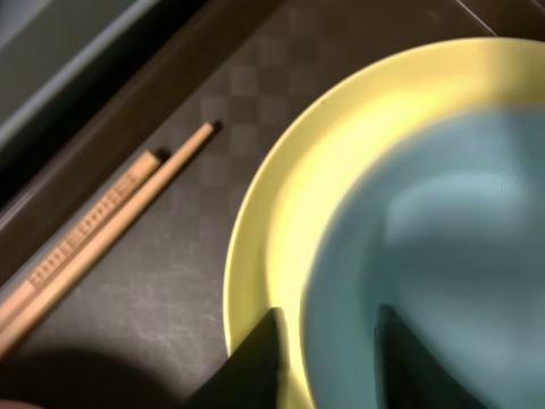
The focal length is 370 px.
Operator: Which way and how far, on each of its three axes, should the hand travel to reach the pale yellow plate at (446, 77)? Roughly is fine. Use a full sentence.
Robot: From the current fingertip position, the pale yellow plate at (446, 77) is reached by moving 46 millimeters right, 57 millimeters up and 73 millimeters forward.
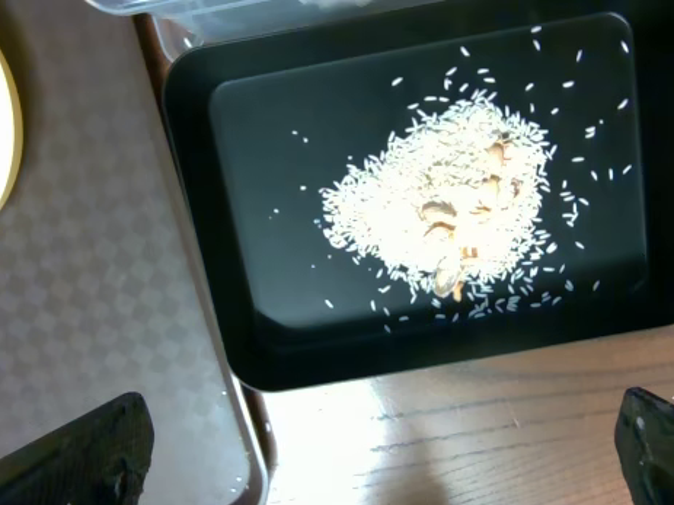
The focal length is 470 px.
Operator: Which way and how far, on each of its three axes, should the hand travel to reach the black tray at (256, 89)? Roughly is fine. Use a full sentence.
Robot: From the current fingertip position, the black tray at (256, 89) is reached by moving 70 millimeters left, 48 millimeters up and 218 millimeters forward.
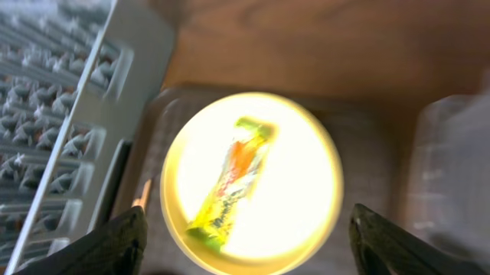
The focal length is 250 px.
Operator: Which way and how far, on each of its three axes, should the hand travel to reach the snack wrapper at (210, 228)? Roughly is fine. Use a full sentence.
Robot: From the current fingertip position, the snack wrapper at (210, 228) is reached by moving 35 millimeters left, 126 millimeters down and 126 millimeters forward.
